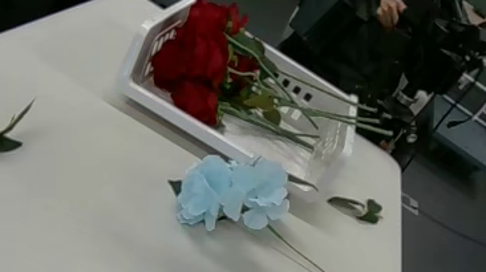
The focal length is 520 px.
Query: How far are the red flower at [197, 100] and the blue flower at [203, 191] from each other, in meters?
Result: about 0.208 m
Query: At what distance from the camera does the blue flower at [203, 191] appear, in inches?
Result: about 25.8 in
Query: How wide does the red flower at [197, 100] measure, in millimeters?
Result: about 52 mm
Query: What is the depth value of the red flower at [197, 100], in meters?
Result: about 0.804 m
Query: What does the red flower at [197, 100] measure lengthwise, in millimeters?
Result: about 77 mm
